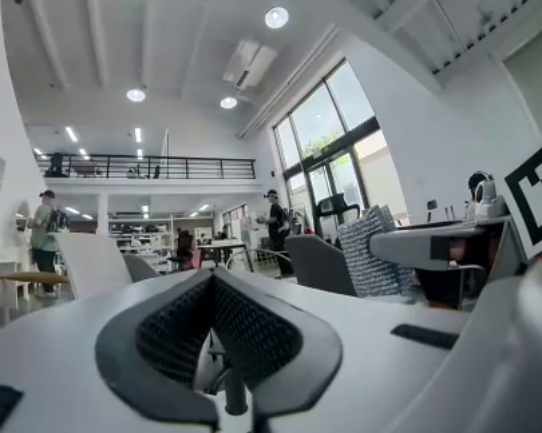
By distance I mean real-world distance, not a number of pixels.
The segment joining the point at [130, 86] and the point at [133, 106] has a length of 76 cm.
The distance from the camera to the point at [133, 106] is 485 cm.
From the lens, the point at [130, 86] is about 461 cm away.
The image puts the point at [208, 58] at a depth of 443 cm.
The estimated depth of the point at [252, 161] from the camera is 738 cm.
Between the point at [138, 227] and the point at [190, 139], the lens is nearest to the point at [138, 227].
In this image, the depth of the point at [348, 126] is roughly 447 cm.
